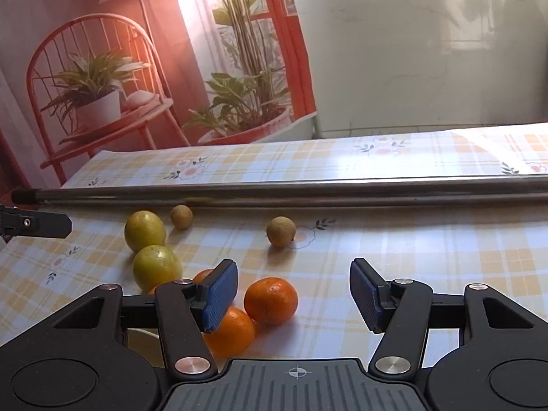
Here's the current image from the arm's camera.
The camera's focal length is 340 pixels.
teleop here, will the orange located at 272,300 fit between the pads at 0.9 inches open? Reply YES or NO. NO
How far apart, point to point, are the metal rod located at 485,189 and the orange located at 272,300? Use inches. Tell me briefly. The distance is about 8 inches.
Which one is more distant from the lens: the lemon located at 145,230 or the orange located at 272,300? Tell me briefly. The lemon is the farther one.
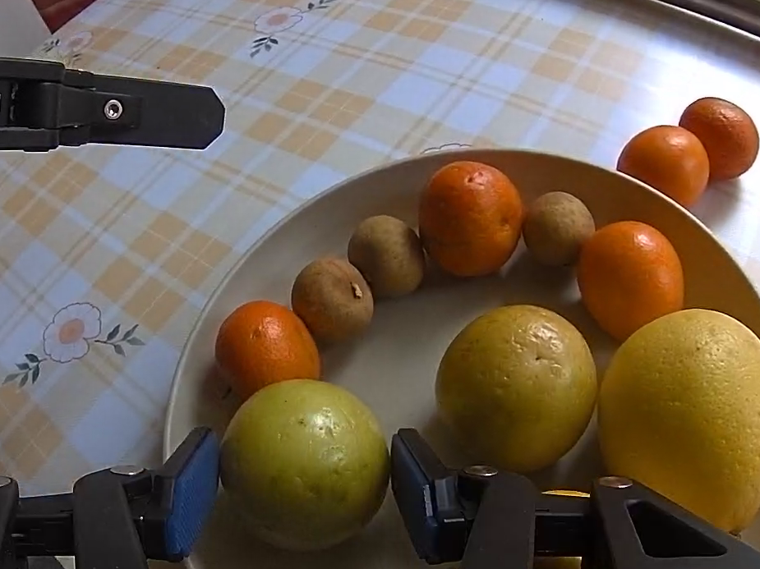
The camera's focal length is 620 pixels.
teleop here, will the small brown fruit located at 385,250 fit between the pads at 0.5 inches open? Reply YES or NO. NO
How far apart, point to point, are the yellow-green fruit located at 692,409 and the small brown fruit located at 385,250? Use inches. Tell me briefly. The distance is about 4 inches.
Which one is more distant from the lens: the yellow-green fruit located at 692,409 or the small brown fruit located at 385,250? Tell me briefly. The small brown fruit is the farther one.
